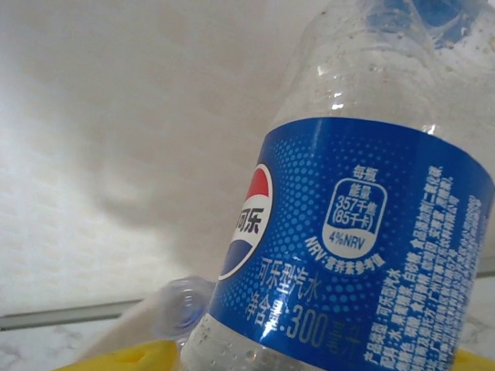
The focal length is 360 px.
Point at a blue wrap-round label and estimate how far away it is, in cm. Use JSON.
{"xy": [347, 275], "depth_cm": 6.4}
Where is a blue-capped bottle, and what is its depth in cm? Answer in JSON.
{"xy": [327, 334], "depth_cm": 6.2}
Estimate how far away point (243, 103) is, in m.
0.326
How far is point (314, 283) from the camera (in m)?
0.064
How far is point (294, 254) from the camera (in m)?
0.066
